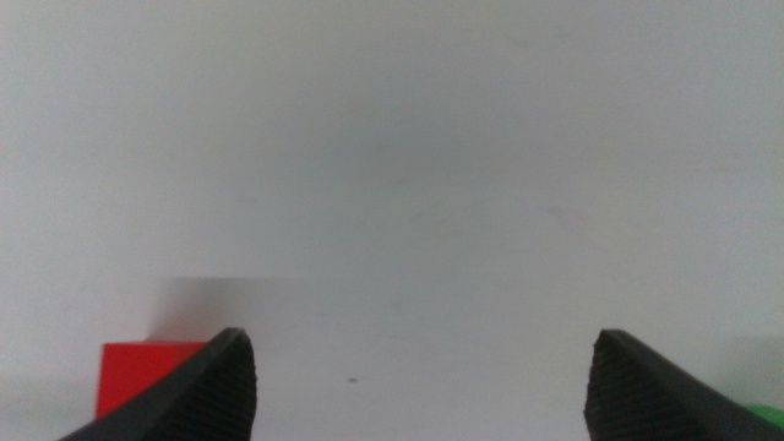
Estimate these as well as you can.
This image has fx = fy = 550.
Query: Does the red cube at (141, 373) appear on the left or right relative to the tool tip?
Result: Left.
Query: How far does the TCP still need to travel forward to reach the level of the red cube at (141, 373), in millimeters?
Result: Approx. 191 millimeters.
Query: What up/down adjustment of the end effector, in its own frame, centers it on the red cube at (141, 373), in millimeters?
Result: Down: 136 millimeters.
